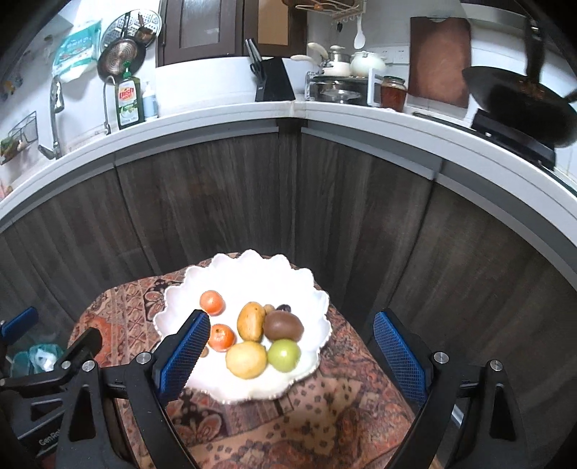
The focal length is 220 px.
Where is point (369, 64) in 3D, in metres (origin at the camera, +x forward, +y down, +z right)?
(0.614, -0.723, 0.305)

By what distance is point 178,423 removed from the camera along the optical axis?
22.2 cm

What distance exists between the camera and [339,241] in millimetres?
485

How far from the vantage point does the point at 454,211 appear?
22.8 cm

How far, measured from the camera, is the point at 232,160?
0.485 metres

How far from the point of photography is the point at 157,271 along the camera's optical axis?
547mm

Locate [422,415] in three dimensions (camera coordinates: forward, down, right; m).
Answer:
(0.043, 0.050, 0.039)

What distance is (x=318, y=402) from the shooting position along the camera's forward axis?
0.267m

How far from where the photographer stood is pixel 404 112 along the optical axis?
2.267 ft

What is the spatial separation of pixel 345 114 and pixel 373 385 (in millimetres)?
441

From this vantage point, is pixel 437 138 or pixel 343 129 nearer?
pixel 437 138

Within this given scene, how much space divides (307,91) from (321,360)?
44.12 inches

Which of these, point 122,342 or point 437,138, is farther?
point 122,342

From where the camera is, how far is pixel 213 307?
14.42 inches

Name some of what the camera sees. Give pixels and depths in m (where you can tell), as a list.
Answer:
- green fruit (283, 354): 0.282 m
- yellow fruit (246, 360): 0.273 m
- knife block (273, 81): 0.766 m
- brown kiwi (282, 325): 0.321 m
- white scalloped bowl (169, 307): 0.335 m
- dish soap bottle (127, 97)

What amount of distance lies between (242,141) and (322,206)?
0.800ft

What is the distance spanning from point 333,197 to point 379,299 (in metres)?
0.231

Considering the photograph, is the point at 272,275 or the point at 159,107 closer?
the point at 272,275
